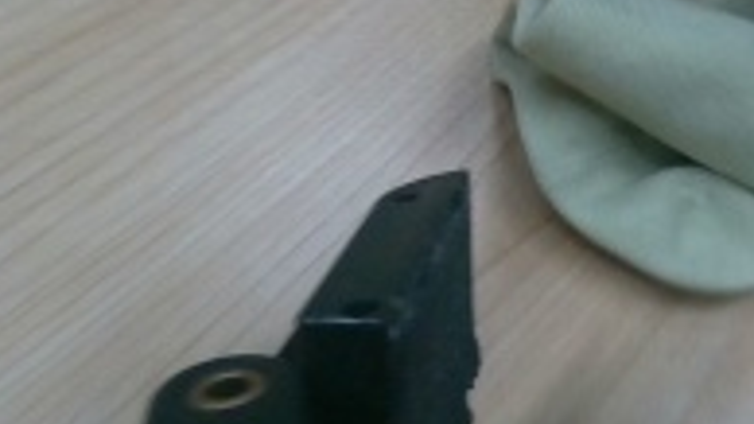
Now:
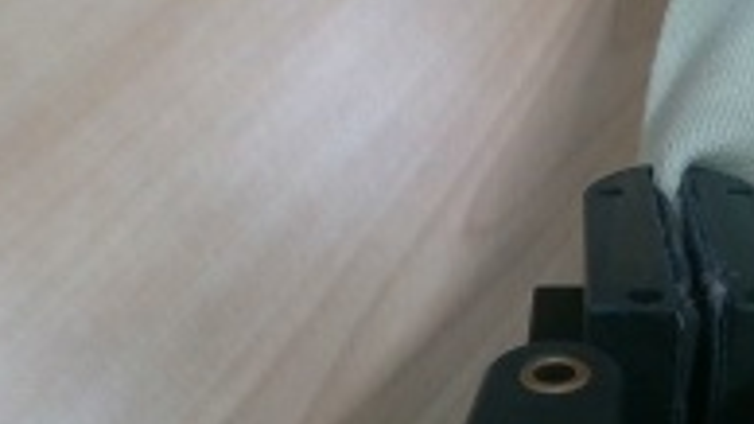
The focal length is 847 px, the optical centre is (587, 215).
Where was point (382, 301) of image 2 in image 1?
hidden
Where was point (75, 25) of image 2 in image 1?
out of view
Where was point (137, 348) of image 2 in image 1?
out of view
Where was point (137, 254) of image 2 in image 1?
out of view
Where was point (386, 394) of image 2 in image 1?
out of view
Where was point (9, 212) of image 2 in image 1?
out of view
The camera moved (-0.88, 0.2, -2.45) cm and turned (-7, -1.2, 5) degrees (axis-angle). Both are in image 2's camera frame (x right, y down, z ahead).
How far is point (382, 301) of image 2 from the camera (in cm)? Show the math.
Same point in image 1: hidden, so can't triangulate
Estimated depth ≈ 15.1 cm
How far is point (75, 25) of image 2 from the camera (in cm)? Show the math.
Same point in image 1: out of view, so can't triangulate
Estimated depth ≈ 16.7 cm
